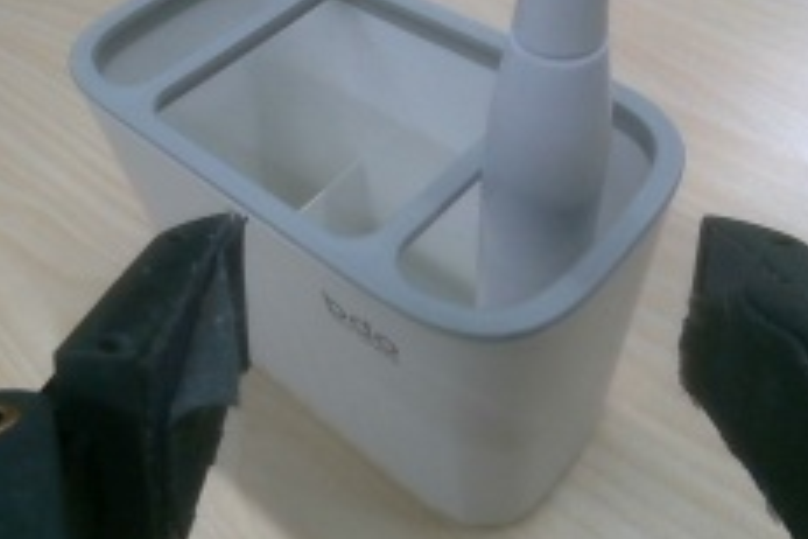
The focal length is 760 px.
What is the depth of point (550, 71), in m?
0.125
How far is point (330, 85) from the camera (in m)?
0.247
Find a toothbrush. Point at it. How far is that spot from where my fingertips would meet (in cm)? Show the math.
Where the fingertips would meet: pixel (457, 257), depth ≈ 11.2 cm
Toothbrush: pixel (543, 159), depth ≈ 13.7 cm
Ahead = object depth − fingertip depth = 13.7 − 11.2 = 2.5 cm
Right of the fingertips ≈ 1.7 cm
Down from the fingertips ≈ -1.6 cm
Distance = √(ahead² + right² + down²) = √(2.5² + 1.7² + (-1.6)²) = 3.4 cm
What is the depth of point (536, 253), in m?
0.152
